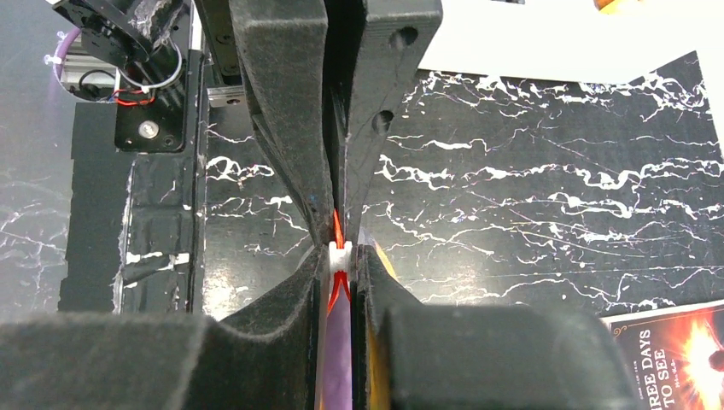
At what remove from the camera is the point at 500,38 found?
0.377m

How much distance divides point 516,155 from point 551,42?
139 millimetres

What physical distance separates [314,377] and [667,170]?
607mm

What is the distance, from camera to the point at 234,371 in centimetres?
4.6

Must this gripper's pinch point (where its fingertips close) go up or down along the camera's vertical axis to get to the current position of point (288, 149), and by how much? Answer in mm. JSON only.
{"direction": "up", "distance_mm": 37}

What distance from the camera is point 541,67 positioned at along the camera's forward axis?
1.474 feet

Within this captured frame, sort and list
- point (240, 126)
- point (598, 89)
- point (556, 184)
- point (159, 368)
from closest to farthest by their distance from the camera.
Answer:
point (159, 368) → point (240, 126) → point (556, 184) → point (598, 89)

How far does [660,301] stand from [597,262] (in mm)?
97

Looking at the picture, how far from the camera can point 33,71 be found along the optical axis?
1.299 ft

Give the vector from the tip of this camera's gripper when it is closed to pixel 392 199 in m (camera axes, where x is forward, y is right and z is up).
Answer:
(0.282, 0.043, 0.028)

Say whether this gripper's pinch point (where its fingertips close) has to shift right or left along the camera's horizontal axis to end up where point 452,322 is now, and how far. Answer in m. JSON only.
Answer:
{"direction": "right", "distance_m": 0.016}

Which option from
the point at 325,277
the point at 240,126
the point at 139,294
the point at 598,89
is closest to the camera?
the point at 325,277

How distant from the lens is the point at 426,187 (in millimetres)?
441

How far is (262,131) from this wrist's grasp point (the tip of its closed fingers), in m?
0.062

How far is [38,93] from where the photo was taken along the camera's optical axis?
0.392 meters

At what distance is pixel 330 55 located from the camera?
0.120m

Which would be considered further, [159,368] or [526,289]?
[526,289]

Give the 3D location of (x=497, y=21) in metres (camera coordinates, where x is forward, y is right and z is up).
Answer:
(0.344, 0.126, 0.175)

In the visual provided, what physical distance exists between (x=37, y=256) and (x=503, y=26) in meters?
0.506

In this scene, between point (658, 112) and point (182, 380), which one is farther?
point (658, 112)

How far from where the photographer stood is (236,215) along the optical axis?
40.0 centimetres

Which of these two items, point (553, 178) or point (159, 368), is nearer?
point (159, 368)

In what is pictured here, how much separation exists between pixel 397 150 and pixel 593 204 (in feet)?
0.875

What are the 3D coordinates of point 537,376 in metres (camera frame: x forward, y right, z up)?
(0.030, 0.014, -0.014)

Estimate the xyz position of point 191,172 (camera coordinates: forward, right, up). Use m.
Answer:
(0.401, -0.186, 0.039)

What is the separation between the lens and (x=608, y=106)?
0.510 metres

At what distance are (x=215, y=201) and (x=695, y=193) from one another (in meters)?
0.627
